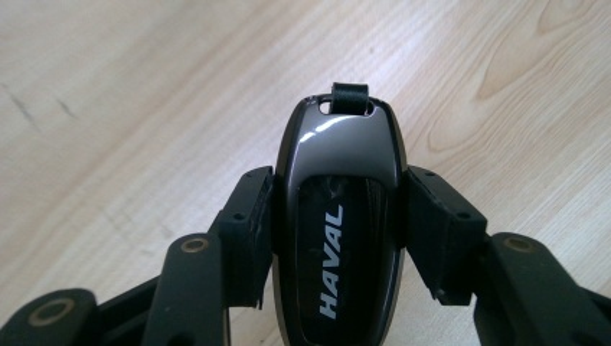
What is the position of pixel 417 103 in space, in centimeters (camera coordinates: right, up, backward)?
(6.6, 4.1, -18.4)

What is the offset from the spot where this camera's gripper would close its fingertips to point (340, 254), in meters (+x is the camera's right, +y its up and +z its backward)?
(0.001, -0.017, 0.019)

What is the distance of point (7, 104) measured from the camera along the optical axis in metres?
0.19

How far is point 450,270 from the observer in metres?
0.07

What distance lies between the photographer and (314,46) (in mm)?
190

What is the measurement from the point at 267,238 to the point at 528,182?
163 millimetres

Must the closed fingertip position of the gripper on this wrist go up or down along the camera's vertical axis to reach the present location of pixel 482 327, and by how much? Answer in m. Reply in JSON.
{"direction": "down", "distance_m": 0.027}

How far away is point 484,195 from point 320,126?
13.1 cm

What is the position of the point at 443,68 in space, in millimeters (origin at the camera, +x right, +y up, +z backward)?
(82, 63, -186)

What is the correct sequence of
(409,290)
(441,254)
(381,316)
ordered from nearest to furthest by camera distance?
(441,254) → (381,316) → (409,290)

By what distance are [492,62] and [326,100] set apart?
14.4cm

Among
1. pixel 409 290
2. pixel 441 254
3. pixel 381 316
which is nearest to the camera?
pixel 441 254

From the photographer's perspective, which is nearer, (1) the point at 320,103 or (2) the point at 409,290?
(1) the point at 320,103

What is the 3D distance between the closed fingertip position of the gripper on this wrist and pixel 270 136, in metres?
0.08

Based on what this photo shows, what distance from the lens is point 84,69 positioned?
19.3 cm

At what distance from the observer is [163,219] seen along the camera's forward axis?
0.18m

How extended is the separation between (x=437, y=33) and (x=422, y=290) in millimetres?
151

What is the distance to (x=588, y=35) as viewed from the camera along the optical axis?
0.605 feet

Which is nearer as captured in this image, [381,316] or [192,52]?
[381,316]

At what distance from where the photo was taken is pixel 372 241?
0.09 meters

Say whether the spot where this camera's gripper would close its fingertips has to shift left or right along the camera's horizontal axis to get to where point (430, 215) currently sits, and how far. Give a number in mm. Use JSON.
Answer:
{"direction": "right", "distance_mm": 23}

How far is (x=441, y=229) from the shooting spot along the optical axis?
0.08 meters

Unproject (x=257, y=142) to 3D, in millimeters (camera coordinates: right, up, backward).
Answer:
(-29, 19, -185)

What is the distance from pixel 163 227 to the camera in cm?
18.2

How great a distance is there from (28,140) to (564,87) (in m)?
0.32

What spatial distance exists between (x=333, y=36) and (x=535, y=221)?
0.16 m

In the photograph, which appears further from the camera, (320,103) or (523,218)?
(523,218)
